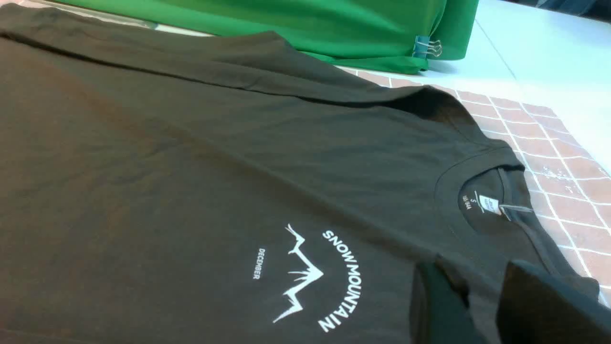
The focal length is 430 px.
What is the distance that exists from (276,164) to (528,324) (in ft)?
1.043

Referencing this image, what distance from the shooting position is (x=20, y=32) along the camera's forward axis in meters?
0.507

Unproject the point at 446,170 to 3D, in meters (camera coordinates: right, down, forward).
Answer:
(0.129, -0.009, 0.424)

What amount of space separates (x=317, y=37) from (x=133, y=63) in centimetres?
24.8

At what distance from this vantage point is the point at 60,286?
0.878 ft

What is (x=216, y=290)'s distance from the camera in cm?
28.1

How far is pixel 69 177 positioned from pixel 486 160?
0.384 meters

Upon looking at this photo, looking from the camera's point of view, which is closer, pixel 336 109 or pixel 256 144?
pixel 256 144

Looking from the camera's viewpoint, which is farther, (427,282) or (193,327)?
(193,327)

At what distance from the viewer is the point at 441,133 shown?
481 mm

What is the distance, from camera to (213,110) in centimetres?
45.7

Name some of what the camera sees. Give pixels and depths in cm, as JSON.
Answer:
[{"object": "round collar", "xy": [477, 200], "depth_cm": 39.3}]

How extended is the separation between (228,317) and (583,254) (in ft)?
0.944

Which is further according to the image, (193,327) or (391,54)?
(391,54)

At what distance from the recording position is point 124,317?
0.258 meters

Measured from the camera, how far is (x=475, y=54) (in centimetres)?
70.7

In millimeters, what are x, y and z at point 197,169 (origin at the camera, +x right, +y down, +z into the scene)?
(-101, -9, 374)

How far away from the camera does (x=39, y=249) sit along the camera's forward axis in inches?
11.33
